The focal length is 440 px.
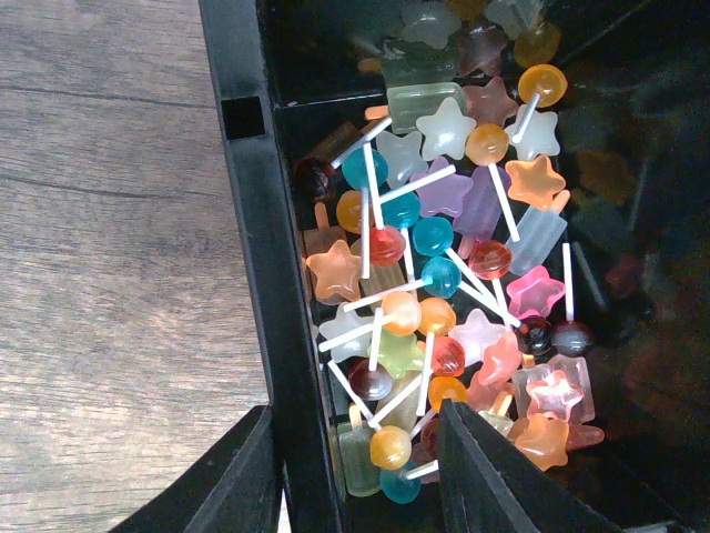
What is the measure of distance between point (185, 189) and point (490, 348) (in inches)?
4.81

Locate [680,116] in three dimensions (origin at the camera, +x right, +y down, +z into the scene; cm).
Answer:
(8.4, -4.0, 11.3)

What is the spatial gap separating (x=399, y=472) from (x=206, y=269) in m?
0.098

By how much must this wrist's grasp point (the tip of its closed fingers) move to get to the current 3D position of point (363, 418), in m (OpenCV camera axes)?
(0.001, 0.018, 0.060)

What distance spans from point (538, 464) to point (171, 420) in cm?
13.2

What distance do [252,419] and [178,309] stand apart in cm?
8.6

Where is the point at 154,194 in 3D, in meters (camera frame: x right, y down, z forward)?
(-0.072, -0.026, 0.151)

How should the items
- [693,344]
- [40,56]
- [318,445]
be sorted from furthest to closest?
[40,56] → [693,344] → [318,445]

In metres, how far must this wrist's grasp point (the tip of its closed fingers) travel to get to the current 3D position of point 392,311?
0.055

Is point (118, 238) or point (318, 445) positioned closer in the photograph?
point (318, 445)

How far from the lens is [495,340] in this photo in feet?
0.522

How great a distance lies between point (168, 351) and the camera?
0.155 m

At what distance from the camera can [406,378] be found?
0.152 m

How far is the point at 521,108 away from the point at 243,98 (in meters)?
0.113

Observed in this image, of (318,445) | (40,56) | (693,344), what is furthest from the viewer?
(40,56)

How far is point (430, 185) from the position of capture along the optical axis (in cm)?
15.0

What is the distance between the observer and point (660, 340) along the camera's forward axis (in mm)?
129

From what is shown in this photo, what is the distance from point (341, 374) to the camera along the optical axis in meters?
0.153

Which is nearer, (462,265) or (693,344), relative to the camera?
(693,344)

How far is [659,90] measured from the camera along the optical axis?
11.8 cm

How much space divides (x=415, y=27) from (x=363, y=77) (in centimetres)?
3.0

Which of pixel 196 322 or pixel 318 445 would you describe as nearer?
pixel 318 445

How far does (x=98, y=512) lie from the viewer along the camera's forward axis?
156 mm

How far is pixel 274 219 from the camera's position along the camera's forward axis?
0.078 m

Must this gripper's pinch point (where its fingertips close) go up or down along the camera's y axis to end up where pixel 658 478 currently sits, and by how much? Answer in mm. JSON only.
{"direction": "down", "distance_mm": 32}

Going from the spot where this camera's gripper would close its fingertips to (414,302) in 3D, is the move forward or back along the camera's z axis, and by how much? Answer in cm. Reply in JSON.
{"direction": "forward", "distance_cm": 5.0}

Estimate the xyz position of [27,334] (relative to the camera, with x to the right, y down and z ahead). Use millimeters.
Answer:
(-116, 22, 149)
